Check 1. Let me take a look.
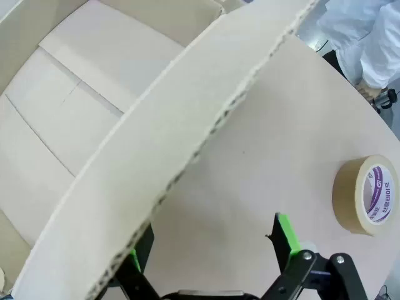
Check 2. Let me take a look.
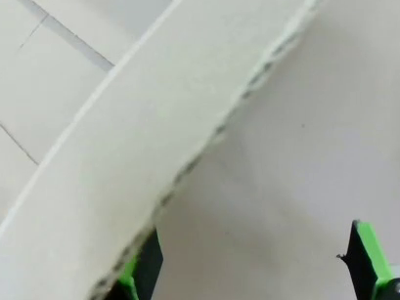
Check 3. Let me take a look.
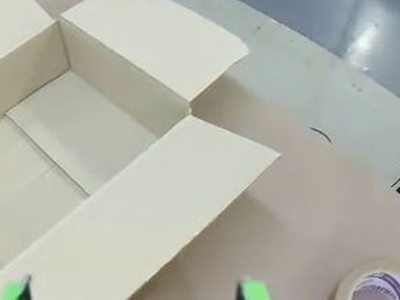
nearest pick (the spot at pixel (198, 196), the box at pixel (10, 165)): The spot at pixel (198, 196)
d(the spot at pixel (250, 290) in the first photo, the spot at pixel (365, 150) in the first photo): 0.277 m
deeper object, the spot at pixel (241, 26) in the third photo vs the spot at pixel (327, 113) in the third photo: The spot at pixel (241, 26) in the third photo
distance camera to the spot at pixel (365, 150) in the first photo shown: 0.291 m
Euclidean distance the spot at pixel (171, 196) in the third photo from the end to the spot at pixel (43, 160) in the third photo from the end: 0.174 m
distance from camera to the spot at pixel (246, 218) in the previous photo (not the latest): 0.255 m
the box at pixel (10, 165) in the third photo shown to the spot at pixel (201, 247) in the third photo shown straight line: 0.276 m
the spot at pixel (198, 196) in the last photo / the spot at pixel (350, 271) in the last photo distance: 0.189 m
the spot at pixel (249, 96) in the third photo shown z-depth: 0.698 m
